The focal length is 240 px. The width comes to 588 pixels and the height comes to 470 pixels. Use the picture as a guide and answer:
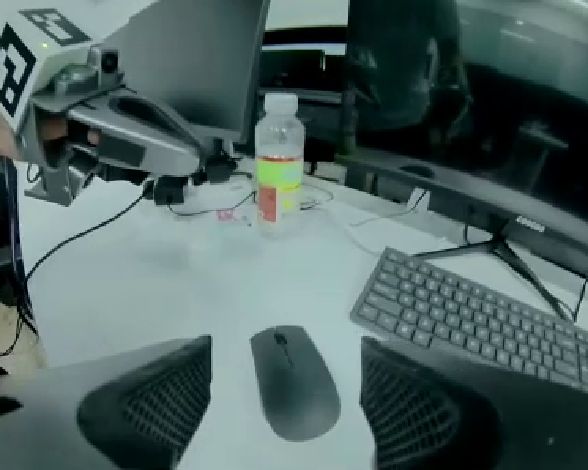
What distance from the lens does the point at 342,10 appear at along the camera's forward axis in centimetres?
53.9

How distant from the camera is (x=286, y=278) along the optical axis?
301mm

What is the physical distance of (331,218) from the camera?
42.5cm

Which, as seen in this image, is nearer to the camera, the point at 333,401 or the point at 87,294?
the point at 333,401

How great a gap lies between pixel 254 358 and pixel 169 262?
188 millimetres

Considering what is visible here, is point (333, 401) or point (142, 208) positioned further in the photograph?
point (142, 208)

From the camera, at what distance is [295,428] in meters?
0.145

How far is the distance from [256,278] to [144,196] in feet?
0.810

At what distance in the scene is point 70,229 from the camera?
335mm

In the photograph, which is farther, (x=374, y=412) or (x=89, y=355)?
(x=89, y=355)

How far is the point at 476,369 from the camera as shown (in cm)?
5.0

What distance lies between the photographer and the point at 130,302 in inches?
9.62

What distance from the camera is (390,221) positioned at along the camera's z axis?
431 millimetres

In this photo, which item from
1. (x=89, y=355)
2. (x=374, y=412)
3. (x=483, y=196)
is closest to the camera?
(x=374, y=412)

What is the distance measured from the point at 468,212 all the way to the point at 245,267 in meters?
0.427

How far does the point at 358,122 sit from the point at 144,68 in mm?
531

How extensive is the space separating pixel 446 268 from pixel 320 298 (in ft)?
0.670

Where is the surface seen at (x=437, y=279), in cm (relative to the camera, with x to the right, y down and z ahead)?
(18.2, 5.9, 27.8)

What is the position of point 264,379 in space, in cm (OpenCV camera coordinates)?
(-2.3, 11.4, 17.3)

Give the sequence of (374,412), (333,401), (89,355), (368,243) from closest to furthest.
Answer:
(374,412) → (333,401) → (89,355) → (368,243)

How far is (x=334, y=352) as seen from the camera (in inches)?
8.75

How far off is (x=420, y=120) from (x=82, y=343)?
48.4 centimetres

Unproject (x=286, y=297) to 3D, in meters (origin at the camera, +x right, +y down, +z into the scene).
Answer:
(-0.009, 0.073, 0.276)
